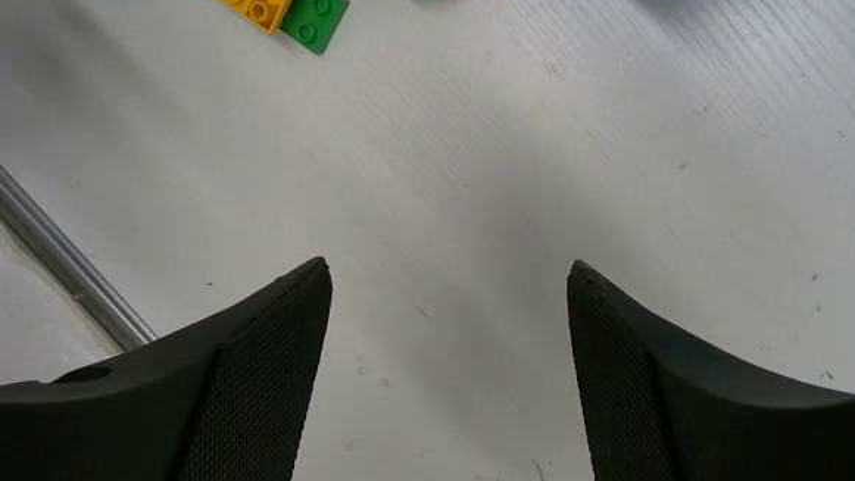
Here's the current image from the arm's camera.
Q: Is the gripper's right side, from the camera's view, the side facing the small green brick at (315, 12)?
A: no
Q: Suppose the picture were reflected as in a mirror. Where would the gripper sit relative to the small green brick at (315, 12), left or right?
A: left
